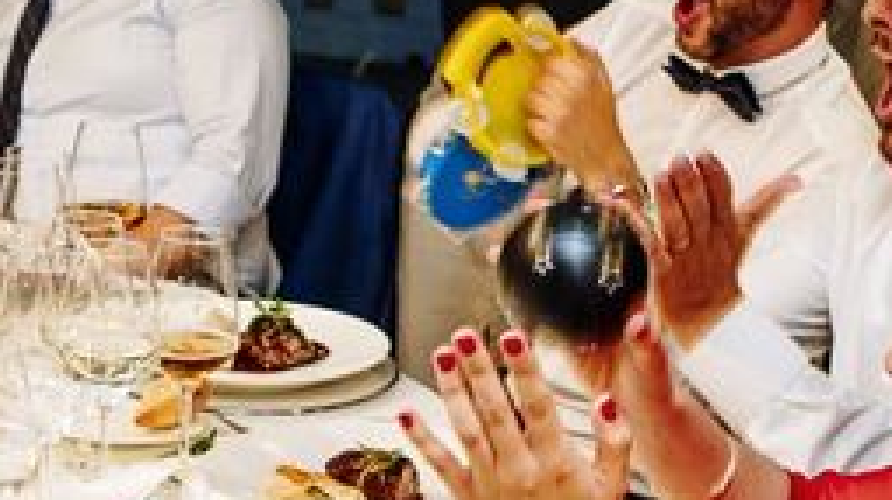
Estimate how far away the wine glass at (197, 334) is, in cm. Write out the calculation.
Edges: (179, 225), (187, 472)
Actual size ≈ 20.9 cm
Size in pixels = √((187 − 179)² + (472 − 225)²) = 247 px
Focal length ≈ 2110 px
Depth = focal length × actual size ÷ size in pixels = 2110 × 20.9 ÷ 247 = 178.5 cm
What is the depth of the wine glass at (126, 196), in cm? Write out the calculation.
Edges: (105, 125), (105, 238)
Actual size ≈ 17.2 cm
Size in pixels = 238 − 125 = 113 px
Depth = focal length × actual size ÷ size in pixels = 2110 × 17.2 ÷ 113 = 321.2 cm
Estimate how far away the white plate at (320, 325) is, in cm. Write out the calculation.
Edges: (213, 380), (385, 333)
Actual size ≈ 18.0 cm
Size in pixels = √((385 − 213)² + (380 − 333)²) = 178 px
Depth = focal length × actual size ÷ size in pixels = 2110 × 18.0 ÷ 178 = 213.4 cm
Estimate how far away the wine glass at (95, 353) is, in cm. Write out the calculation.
Edges: (101, 240), (101, 466)
Actual size ≈ 17.6 cm
Size in pixels = 466 − 240 = 226 px
Depth = focal length × actual size ÷ size in pixels = 2110 × 17.6 ÷ 226 = 164.3 cm
